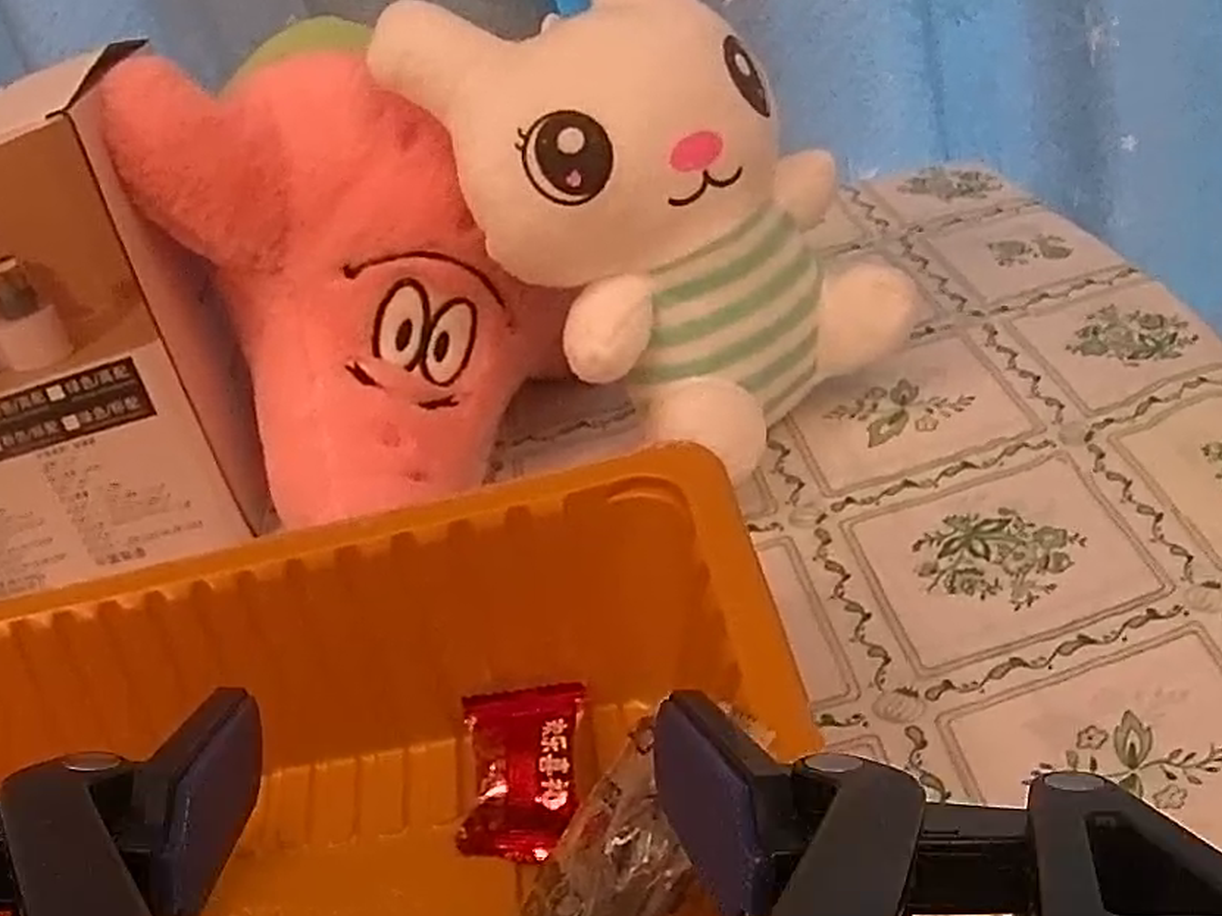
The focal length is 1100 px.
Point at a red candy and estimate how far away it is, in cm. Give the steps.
Position in the image: (524, 772)
Endpoints: (475, 770), (575, 775)
Span in the image = √((575 - 475)² + (775 - 770)²) = 100 px
Physical span ≈ 2.6 cm
Depth = focal length · physical span / span in the image = 1100 · 2.6 / 100 = 28.6 cm
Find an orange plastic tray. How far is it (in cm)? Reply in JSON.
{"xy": [315, 566], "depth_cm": 29.4}
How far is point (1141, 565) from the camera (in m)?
0.282
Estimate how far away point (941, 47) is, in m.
0.541
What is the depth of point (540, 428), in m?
0.430
